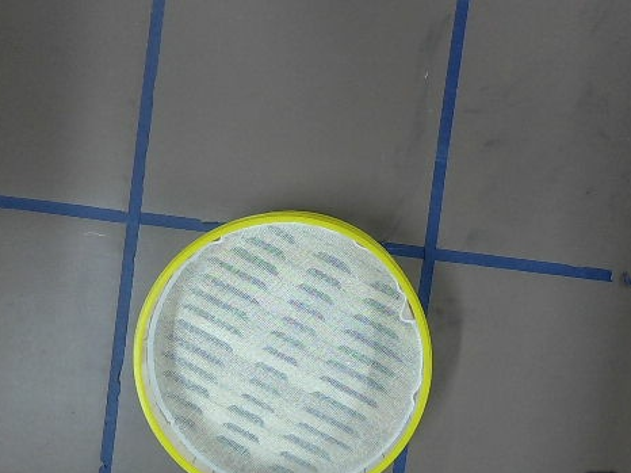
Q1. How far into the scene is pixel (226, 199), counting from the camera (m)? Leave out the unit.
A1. 0.516

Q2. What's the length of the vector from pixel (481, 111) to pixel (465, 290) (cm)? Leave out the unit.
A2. 14.8

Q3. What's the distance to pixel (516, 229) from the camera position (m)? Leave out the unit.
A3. 0.512

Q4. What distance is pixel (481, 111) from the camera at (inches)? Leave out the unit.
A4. 20.1

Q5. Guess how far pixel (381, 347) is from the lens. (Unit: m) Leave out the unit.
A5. 0.486

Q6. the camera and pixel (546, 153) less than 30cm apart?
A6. no

